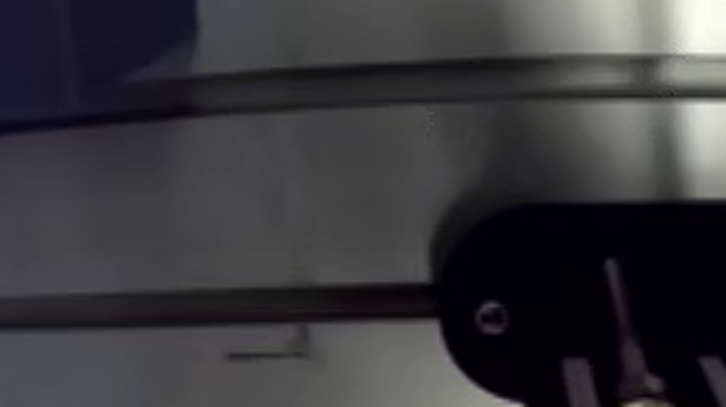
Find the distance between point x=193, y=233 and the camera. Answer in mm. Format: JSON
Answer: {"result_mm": 217}
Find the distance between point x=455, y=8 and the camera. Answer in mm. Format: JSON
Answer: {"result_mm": 195}
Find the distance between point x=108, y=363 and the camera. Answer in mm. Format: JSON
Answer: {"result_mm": 229}
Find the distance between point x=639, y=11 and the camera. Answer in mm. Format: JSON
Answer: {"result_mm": 191}
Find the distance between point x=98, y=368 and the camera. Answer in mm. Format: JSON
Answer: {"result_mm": 230}
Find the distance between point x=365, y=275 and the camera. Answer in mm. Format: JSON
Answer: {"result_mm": 215}
